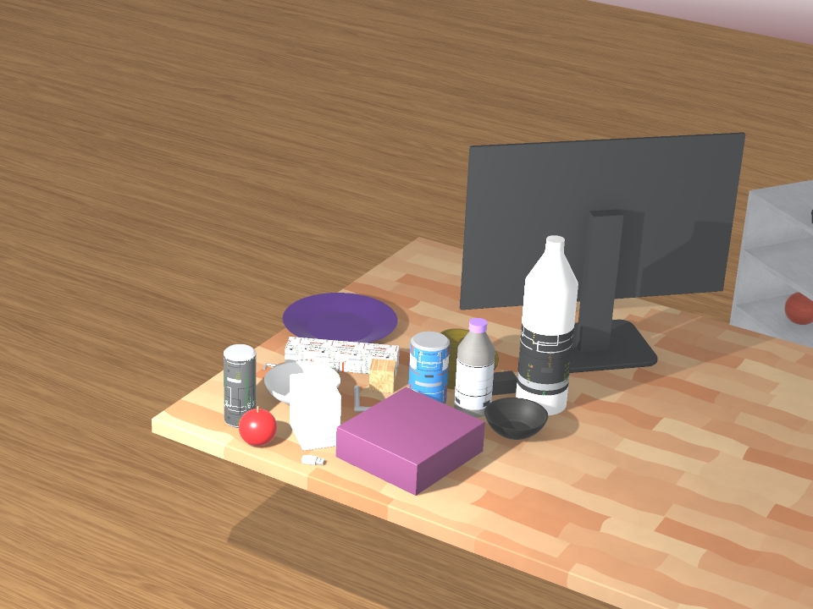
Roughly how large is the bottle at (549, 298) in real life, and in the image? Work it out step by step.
Real size ≈ 29.9 cm
Opposite edges: (540, 404), (556, 235)
Size in the image = √((556 − 540)² + (404 − 235)²) = 170 px
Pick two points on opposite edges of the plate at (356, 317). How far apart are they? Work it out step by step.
Real size ≈ 21.0 cm
Opposite edges: (284, 311), (396, 321)
Size in the image = √((396 − 284)² + (321 − 311)²) = 112 px
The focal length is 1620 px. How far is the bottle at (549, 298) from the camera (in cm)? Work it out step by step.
Distance = focal length × real size / size in the image = 1620 × 29.9 / 170 = 284.9 cm
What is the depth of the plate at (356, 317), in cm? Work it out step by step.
Distance = focal length × real size / size in the image = 1620 × 21.0 / 112 = 303.8 cm
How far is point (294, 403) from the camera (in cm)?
264.9
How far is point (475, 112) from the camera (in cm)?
594.9
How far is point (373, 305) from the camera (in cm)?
306.0
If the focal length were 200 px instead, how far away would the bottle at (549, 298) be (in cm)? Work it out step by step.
Distance = focal length × real size / size in the image = 200 × 29.9 / 170 = 35.2 cm
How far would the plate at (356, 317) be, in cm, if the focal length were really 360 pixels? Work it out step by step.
Distance = focal length × real size / size in the image = 360 × 21.0 / 112 = 67.5 cm
